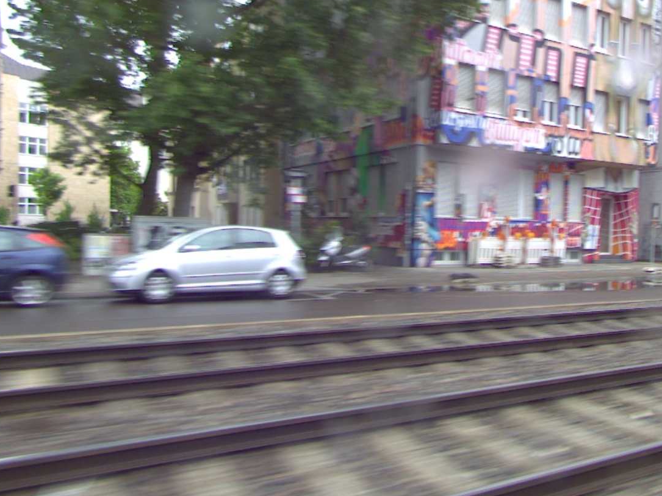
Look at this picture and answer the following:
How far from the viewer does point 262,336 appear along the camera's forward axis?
7.34m

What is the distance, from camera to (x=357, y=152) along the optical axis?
1006 inches

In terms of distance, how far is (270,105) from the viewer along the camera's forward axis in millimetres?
17937

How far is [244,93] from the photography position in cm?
1504

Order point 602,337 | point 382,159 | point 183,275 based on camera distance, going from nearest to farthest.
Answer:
1. point 602,337
2. point 183,275
3. point 382,159

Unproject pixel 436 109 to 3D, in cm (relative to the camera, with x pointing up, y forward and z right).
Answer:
(472, 2094, 375)

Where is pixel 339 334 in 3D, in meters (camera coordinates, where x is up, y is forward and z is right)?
(-1.08, 7.86, 0.13)

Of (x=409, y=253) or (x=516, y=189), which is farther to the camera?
(x=516, y=189)

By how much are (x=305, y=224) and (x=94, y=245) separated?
9817 millimetres

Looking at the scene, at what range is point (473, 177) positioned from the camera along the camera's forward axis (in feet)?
76.1

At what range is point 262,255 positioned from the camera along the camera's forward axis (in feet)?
43.3

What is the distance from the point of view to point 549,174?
82.3 feet

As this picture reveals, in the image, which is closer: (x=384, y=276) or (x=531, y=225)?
(x=384, y=276)

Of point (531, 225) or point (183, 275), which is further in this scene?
point (531, 225)

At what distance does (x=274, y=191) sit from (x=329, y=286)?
21310mm

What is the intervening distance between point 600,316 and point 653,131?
23742 mm

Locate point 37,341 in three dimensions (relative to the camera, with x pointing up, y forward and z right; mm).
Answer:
(-1034, 7237, -3364)

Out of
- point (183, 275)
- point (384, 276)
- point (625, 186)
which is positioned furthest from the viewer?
point (625, 186)

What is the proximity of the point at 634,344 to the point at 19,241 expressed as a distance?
10.6 meters

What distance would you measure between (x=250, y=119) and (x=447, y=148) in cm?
833

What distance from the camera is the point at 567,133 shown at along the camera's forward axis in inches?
934

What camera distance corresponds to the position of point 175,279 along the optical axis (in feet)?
40.6

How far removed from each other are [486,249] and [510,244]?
1214 millimetres
